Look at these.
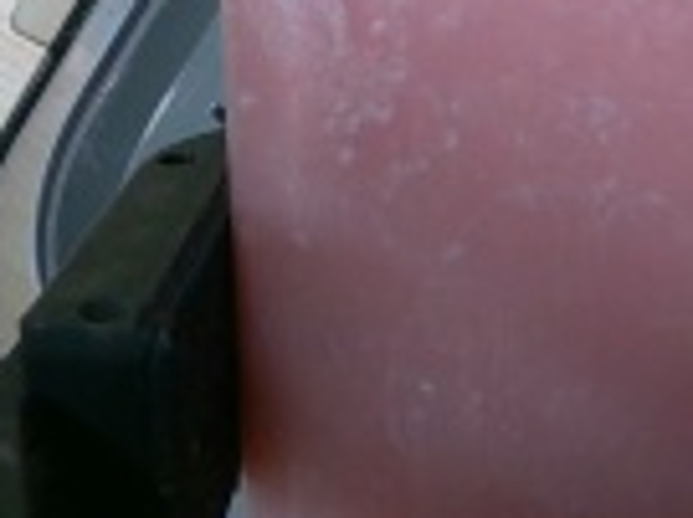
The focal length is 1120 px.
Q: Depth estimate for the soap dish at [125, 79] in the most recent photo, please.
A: 177 mm
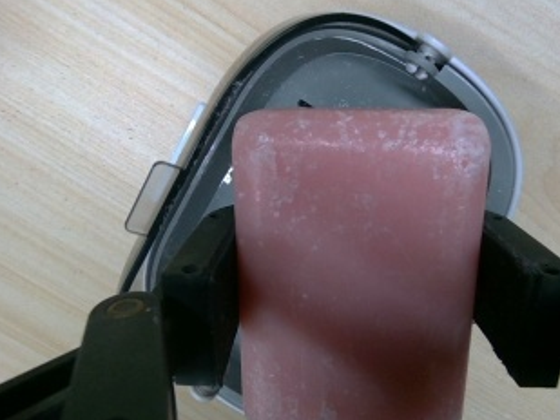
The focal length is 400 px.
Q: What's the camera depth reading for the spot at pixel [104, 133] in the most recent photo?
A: 169 mm
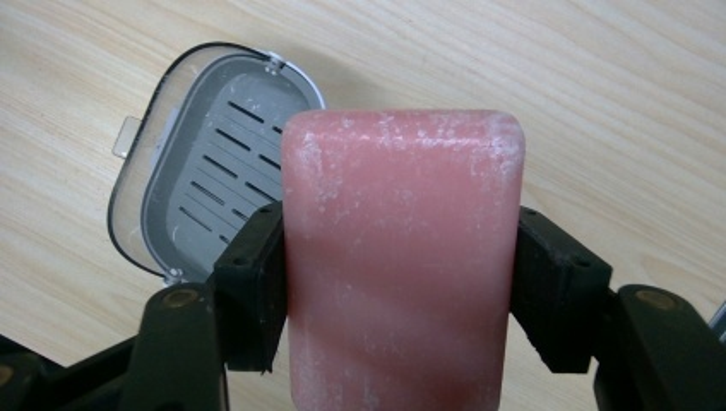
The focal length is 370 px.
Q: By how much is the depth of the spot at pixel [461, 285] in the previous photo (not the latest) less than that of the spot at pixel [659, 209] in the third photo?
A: 151 mm
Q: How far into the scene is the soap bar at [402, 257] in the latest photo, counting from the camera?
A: 76 mm
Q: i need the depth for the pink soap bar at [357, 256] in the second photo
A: 71 mm
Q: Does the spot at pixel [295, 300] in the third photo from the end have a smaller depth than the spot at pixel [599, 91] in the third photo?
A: yes
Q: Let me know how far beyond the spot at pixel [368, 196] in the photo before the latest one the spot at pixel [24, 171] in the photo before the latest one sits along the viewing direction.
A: 111 mm
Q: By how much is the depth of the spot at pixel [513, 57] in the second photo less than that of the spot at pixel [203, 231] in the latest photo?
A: 75 mm
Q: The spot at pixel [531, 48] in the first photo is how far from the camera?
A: 70 mm
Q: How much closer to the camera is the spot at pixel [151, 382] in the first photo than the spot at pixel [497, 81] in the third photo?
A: 147 mm
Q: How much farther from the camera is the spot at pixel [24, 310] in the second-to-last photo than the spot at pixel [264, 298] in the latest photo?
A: 131 mm
